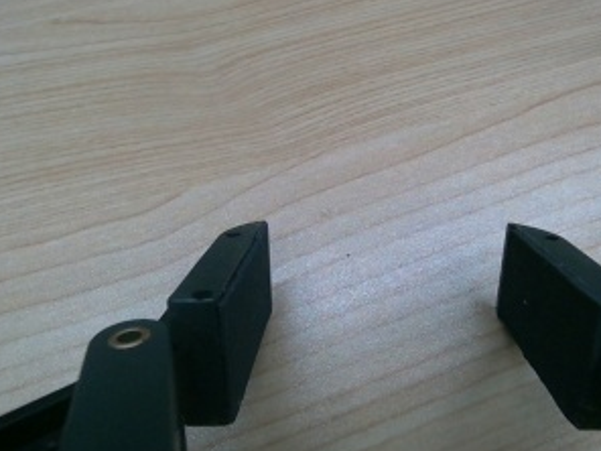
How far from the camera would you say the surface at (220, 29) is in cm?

16.7 cm

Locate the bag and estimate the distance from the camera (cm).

not visible

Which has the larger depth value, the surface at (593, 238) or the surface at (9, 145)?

the surface at (9, 145)

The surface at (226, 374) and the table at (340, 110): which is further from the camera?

the table at (340, 110)

